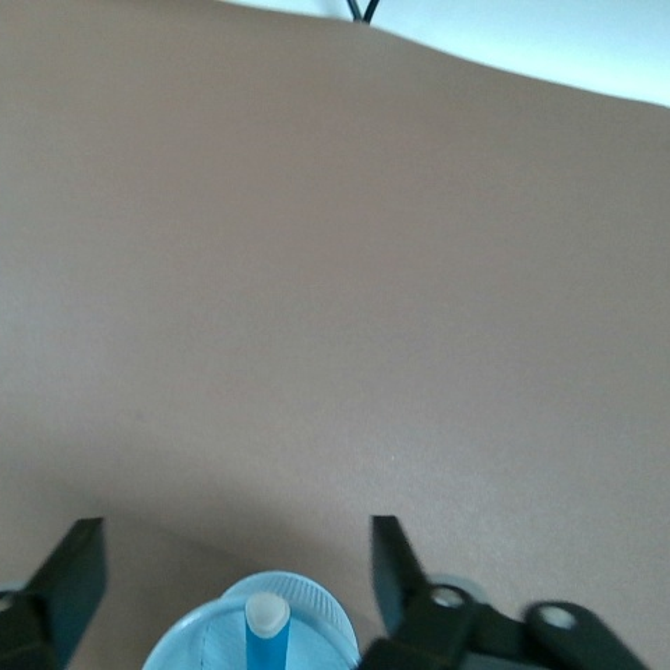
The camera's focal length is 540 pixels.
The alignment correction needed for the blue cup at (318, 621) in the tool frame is 3.0 centimeters to the right and 6.0 centimeters down.
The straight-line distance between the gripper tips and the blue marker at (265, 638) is 4.2 centimeters.
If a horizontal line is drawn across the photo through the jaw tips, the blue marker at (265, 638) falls below it.
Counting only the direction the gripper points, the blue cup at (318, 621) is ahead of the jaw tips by 4.5 centimeters.
